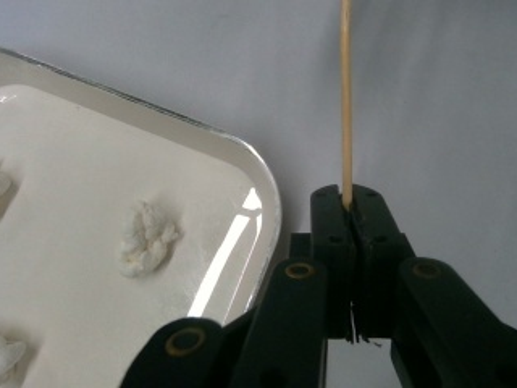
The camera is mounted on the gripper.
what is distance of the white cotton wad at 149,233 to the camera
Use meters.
Somewhere near 0.127m.
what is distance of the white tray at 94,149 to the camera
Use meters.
Somewhere near 0.142m.
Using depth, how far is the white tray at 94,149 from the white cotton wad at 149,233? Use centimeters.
Close to 4.6cm.
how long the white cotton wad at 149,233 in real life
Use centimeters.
around 2.6cm
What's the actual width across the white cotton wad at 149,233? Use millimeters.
Just about 16mm.
